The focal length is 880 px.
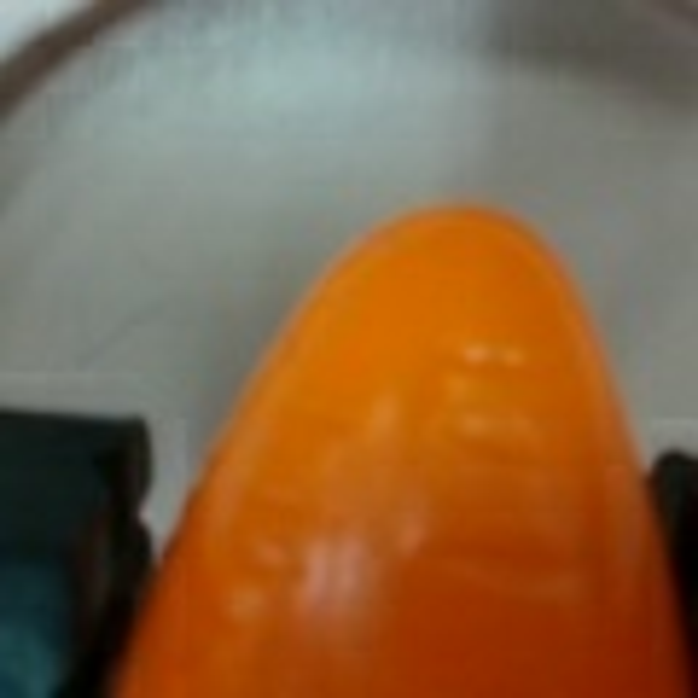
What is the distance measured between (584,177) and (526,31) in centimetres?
1.4

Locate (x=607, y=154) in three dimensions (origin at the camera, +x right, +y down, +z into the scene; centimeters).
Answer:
(2.2, -2.1, 8.4)

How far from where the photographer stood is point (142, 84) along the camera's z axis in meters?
0.083

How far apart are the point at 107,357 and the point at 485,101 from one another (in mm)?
45

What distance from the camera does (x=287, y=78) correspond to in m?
0.083

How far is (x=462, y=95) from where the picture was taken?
0.272 ft

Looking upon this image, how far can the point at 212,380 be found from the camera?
90mm

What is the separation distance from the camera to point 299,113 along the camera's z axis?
83 mm

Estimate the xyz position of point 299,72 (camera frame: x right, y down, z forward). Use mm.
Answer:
(-7, -28, 82)

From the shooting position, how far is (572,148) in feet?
0.275

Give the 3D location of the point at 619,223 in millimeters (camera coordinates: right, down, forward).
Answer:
(23, -15, 85)

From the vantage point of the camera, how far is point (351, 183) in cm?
8.5

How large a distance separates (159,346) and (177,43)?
2.9 cm

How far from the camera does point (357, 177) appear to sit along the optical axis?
0.084m

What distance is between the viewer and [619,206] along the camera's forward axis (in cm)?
8.5
